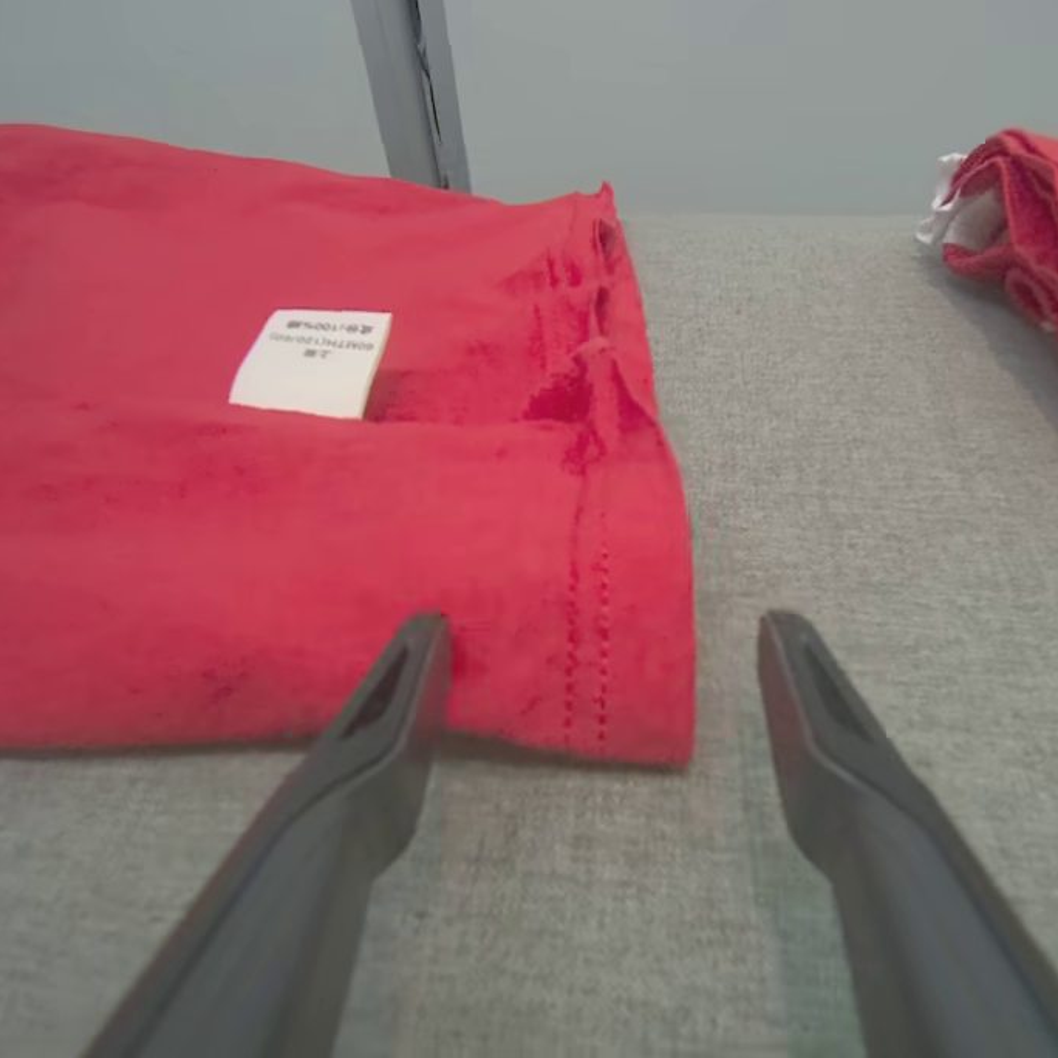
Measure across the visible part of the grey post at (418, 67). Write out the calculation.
Actual size ≈ 6.6 cm
Edges: (367, 75), (451, 62)
Size in pixels = √((451 − 367)² + (75 − 62)²) = 85 px
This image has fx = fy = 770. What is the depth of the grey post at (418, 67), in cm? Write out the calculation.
Distance from the camera = focal length × actual size ÷ size in pixels = 770 × 6.6 ÷ 85 = 59.8 cm
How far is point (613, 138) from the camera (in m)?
0.573
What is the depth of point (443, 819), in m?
0.105
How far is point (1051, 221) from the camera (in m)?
0.180
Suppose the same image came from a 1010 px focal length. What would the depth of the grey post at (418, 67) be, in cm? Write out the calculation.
Distance from the camera = focal length × actual size ÷ size in pixels = 1010 × 6.6 ÷ 85 = 78.4 cm
